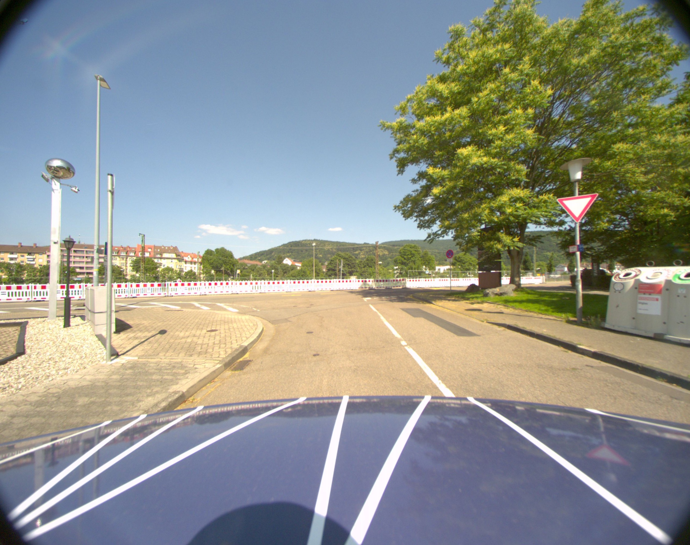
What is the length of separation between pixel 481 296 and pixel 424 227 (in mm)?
5389

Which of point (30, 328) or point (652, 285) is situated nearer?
point (652, 285)

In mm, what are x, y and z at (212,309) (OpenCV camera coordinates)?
(-6859, 1753, 12386)

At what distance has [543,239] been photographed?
46.0 feet

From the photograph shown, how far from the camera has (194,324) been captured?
8.34 meters

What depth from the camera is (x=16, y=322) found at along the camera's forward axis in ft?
25.6

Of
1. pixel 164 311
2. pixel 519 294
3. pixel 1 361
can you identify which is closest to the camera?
pixel 1 361

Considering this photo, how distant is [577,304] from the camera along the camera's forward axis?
31.1 ft

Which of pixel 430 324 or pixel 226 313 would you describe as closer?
pixel 430 324

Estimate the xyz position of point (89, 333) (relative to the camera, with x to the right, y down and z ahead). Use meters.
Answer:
(-6.00, 1.36, 5.66)

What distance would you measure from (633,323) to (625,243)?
2163cm

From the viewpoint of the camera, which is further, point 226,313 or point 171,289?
point 171,289

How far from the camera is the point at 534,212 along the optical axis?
425 inches

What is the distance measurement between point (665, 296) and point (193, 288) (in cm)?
2270

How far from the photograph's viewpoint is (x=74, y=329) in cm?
653

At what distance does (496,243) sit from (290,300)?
12.6m

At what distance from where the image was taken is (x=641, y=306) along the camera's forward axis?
525 centimetres

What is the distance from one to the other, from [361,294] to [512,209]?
1278 centimetres

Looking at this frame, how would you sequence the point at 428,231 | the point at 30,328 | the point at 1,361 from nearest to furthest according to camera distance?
the point at 1,361, the point at 30,328, the point at 428,231

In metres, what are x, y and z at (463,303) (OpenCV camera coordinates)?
(6.19, 1.49, 12.79)

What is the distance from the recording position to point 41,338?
5624 mm

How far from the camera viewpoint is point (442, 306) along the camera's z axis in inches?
487

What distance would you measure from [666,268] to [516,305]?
13.3 ft
